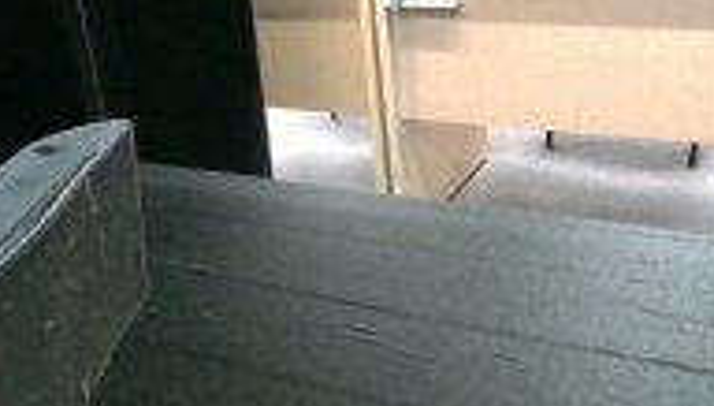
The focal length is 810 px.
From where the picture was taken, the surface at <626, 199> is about 1.84 m away.
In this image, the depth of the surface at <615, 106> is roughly 1.36 m.
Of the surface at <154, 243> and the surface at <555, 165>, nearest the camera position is the surface at <154, 243>.
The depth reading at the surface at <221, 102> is 1.71 m.
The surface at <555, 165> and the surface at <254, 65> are 0.81 m apart.
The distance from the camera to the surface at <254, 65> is 1.72 m.
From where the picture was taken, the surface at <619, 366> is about 0.23 m away.
